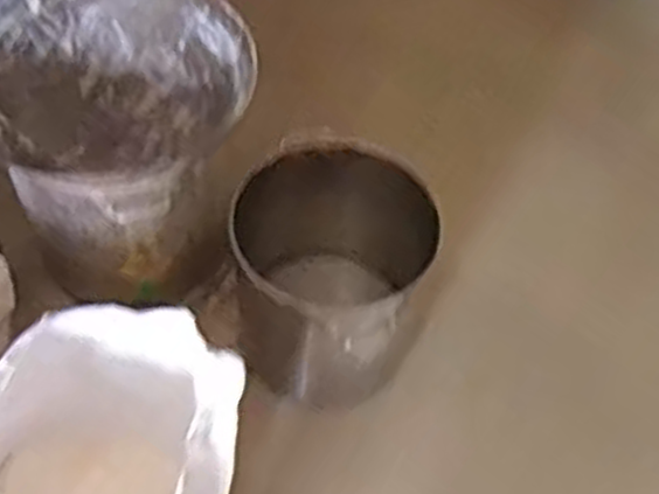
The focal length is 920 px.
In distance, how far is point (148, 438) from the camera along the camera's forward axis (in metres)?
1.241

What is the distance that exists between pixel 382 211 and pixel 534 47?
93.2 centimetres

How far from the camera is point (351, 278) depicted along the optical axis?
1.564 meters

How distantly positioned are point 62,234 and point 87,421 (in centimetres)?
43.3

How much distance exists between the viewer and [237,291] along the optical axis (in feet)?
5.754

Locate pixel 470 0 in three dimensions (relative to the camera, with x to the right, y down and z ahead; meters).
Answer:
(0.348, -0.608, 2.285)

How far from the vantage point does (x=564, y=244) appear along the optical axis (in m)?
1.903

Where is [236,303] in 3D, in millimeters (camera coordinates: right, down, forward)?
(-178, 109, 1753)

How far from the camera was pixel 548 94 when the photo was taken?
219.1 cm

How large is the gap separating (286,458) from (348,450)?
0.371ft

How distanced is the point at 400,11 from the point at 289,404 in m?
1.079

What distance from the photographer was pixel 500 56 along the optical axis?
2.221m

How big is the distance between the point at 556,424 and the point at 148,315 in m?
0.964

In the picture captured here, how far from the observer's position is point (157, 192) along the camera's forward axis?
1451 mm

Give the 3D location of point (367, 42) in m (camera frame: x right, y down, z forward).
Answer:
(0.090, -0.487, 2.203)

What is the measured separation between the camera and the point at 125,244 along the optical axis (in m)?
1.611

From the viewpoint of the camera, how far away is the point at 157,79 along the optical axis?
5.414ft

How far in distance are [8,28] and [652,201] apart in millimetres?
1384
